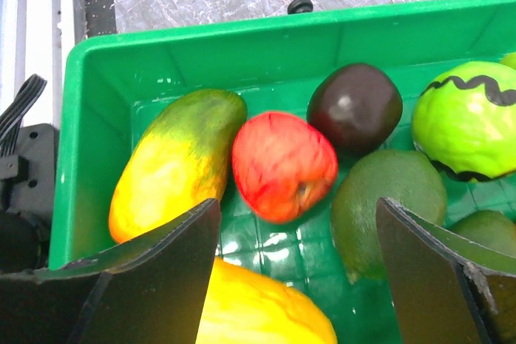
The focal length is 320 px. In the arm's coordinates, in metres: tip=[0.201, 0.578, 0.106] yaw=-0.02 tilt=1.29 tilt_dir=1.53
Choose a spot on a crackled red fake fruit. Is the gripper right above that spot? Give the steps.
Crackled red fake fruit: pixel (283, 153)
Going straight down, the gripper lands at: (291, 238)
Error right in the picture ≈ -0.008 m
Error up in the picture ≈ 0.036 m
Picture right, in the arm's axes = (cos(yaw), sin(yaw)) = (cos(-0.02), sin(-0.02)) = (1.000, -0.020)
Picture up, in the arm's axes = (-sin(yaw), cos(yaw)) = (0.020, 1.000)
Move = error right × picture right + error up × picture up = -0.008 × (1.000, -0.020) + 0.036 × (0.020, 1.000) = (-0.007, 0.036) m
Target = tip + move = (0.201, 0.578) + (-0.007, 0.036) = (0.194, 0.614) m
Distance to move = √((-0.007)² + 0.036²) = 0.037 m
Lined up (within 0.02 m)? 0.037 ≥ 0.02, so no
